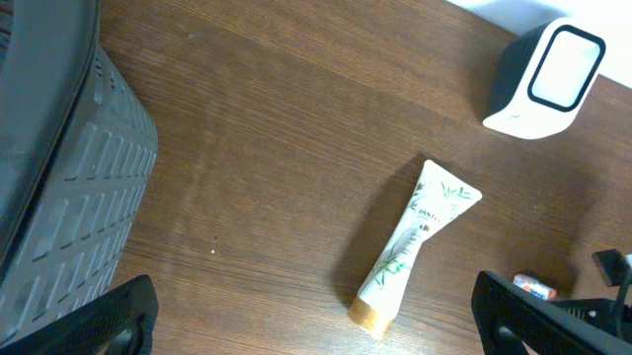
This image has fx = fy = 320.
alignment offset from the gripper's centerline to the tan cap ... right 52 mm and down 221 mm
distance from fingertips to the grey basket seen at <62, 262> ... 149 mm
gripper approach offset of the tan cap ... 183 mm
